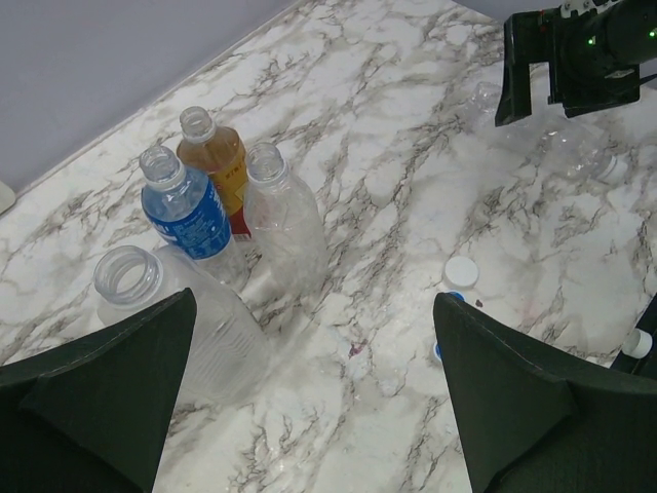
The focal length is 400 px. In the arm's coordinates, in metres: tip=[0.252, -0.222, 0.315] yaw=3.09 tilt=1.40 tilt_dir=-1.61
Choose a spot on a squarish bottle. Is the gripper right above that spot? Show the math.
Squarish bottle: at (283, 221)
Going straight down, the gripper lands at: (342, 418)
Error right in the image ≈ -0.043 m
Error up in the image ≈ 0.136 m
Image right, in the arm's axes = (cos(yaw), sin(yaw)) = (cos(3.09), sin(3.09)) = (-0.999, 0.052)
Image up, in the arm's axes = (-sin(yaw), cos(yaw)) = (-0.052, -0.999)
Move = error right * image right + error up * image up = -0.043 * (-0.999, 0.052) + 0.136 * (-0.052, -0.999) = (0.036, -0.138) m
Goal = tip + move = (0.252, -0.222) + (0.036, -0.138) = (0.288, -0.360) m
Distance to move = sqrt(0.036^2 + (-0.138)^2) = 0.143 m
Lined up (within 0.02 m)? 0.143 >= 0.02, so no
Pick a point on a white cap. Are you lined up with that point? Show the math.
White cap: at (462, 271)
Going straight down, the gripper lands at: (342, 418)
Error right in the image ≈ 0.140 m
Error up in the image ≈ 0.154 m
Image right, in the arm's axes = (cos(yaw), sin(yaw)) = (cos(3.09), sin(3.09)) = (-0.999, 0.052)
Image up, in the arm's axes = (-sin(yaw), cos(yaw)) = (-0.052, -0.999)
Move = error right * image right + error up * image up = 0.140 * (-0.999, 0.052) + 0.154 * (-0.052, -0.999) = (-0.148, -0.147) m
Goal = tip + move = (0.252, -0.222) + (-0.148, -0.147) = (0.104, -0.369) m
Distance to move = sqrt((-0.148)^2 + (-0.147)^2) = 0.209 m
Lined up (within 0.02 m)? 0.209 >= 0.02, so no
